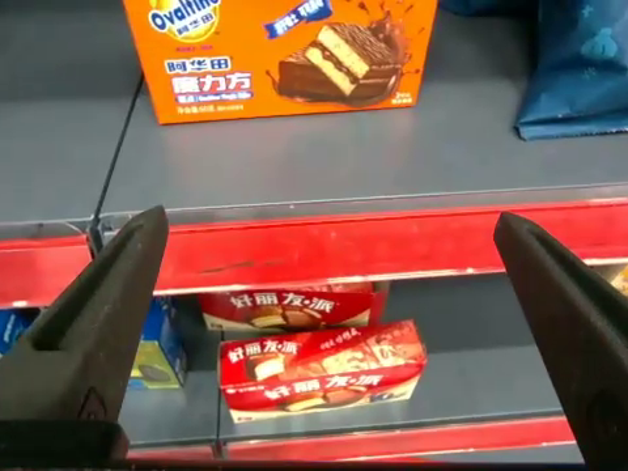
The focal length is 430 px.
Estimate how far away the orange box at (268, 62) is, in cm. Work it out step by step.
Physical size ≈ 17.8 cm
Endpoints: (141, 62), (424, 62)
Apparent size = 424 − 141 = 283 px
Depth = focal length × physical size ÷ apparent size = 430 × 17.8 ÷ 283 = 27.0 cm
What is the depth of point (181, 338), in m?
0.651
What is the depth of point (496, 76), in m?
0.333
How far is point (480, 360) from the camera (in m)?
0.668
